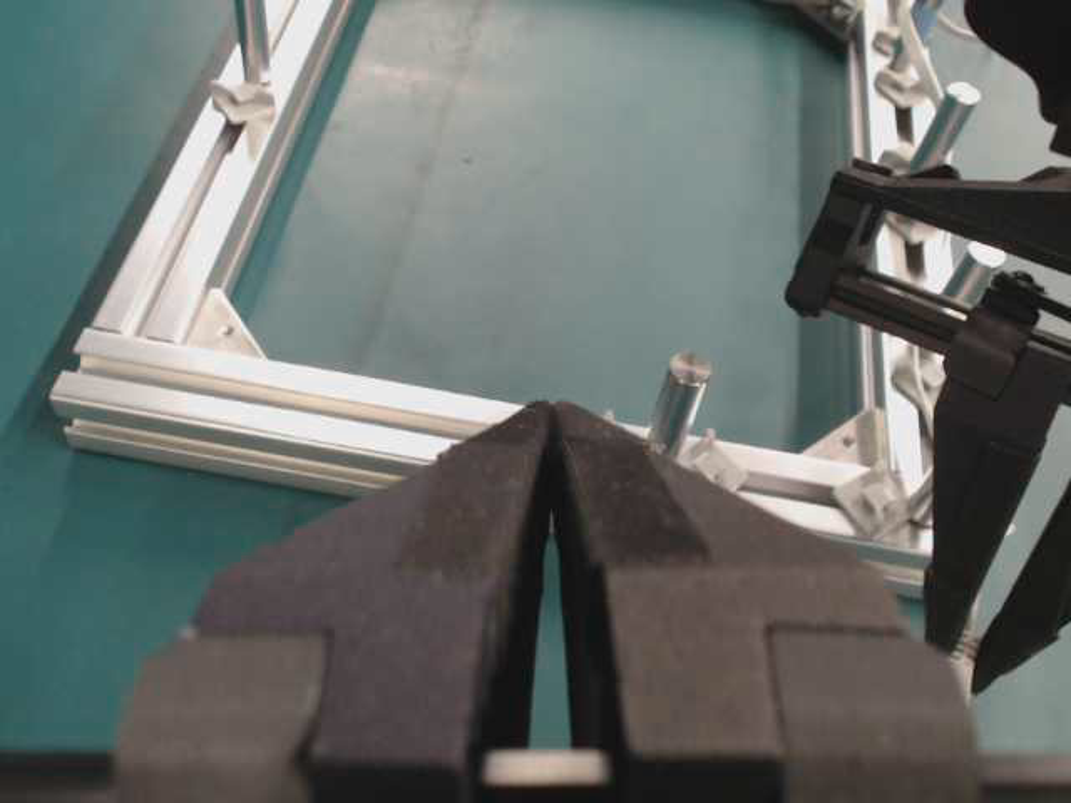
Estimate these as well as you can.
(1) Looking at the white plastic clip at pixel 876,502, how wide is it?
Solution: 0.021 m
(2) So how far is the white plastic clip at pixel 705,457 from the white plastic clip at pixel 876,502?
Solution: 0.055 m
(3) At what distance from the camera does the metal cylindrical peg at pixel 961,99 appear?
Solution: 0.387 m
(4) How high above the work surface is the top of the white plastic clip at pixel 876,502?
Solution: 0.033 m
